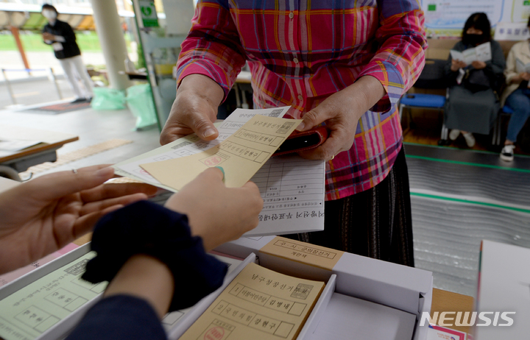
The person holding paper at [473, 82] has a width of 0.48m.
